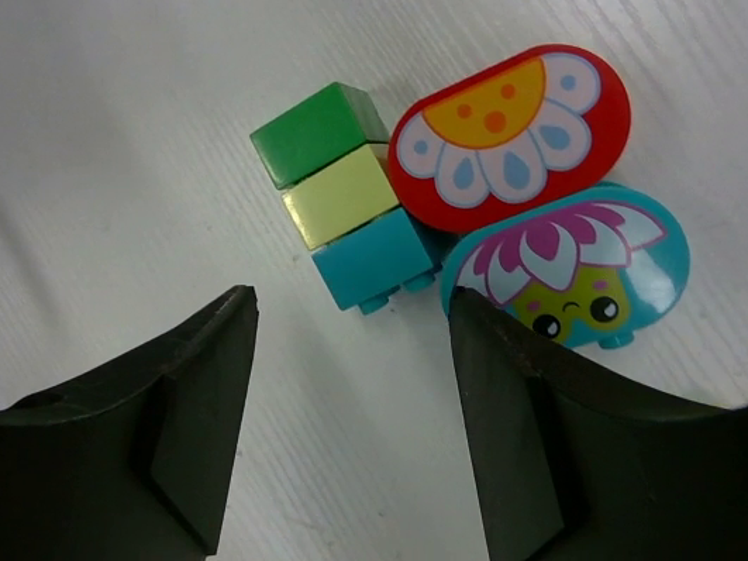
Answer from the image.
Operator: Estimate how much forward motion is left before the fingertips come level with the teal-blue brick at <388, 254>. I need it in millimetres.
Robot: Still 14 mm.
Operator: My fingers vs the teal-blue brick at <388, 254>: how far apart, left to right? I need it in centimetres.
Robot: About 1.0 cm to the right.
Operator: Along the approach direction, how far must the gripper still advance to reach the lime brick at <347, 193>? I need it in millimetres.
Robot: About 28 mm, forward only.
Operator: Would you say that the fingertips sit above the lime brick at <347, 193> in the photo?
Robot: No.
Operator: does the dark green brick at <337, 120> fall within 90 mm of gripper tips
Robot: yes
